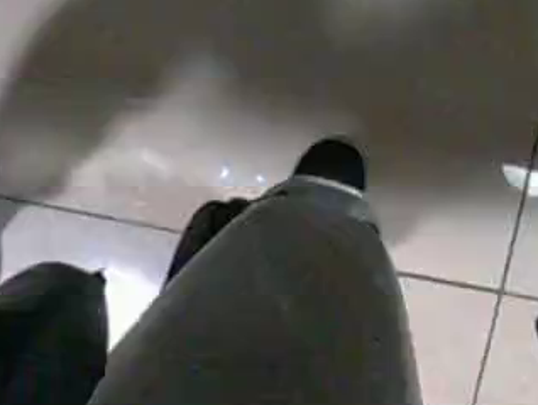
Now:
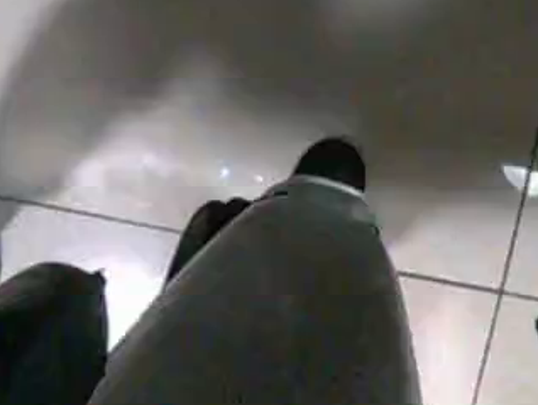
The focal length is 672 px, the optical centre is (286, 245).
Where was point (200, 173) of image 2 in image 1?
[200, 173]
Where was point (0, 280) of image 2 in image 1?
[1, 280]
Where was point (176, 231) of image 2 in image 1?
[176, 231]
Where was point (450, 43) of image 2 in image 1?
[451, 44]
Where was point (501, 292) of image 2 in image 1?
[501, 292]
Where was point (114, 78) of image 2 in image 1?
[114, 78]
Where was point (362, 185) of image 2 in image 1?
[363, 185]
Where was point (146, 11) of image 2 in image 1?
[147, 11]
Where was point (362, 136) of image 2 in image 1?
[363, 137]
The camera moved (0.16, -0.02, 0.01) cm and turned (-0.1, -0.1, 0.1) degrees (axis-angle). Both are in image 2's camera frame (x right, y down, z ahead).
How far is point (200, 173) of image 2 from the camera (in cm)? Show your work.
Same point in image 1: (200, 173)
Lens distortion: small
With the camera's turn undone = (200, 173) rotated by (0.1, 0.1, -0.1) degrees = (201, 172)
Parallax in x = 201 - 200 = 1 px, too small to triangulate
Depth by eye ≈ 58.1 cm
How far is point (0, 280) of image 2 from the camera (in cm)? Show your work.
Same point in image 1: (1, 280)
Lens distortion: small
With the camera's turn undone = (1, 280) rotated by (0.1, 0.1, -0.1) degrees = (2, 279)
Parallax in x = 2 - 0 = 2 px, too small to triangulate
Depth by eye ≈ 62.3 cm
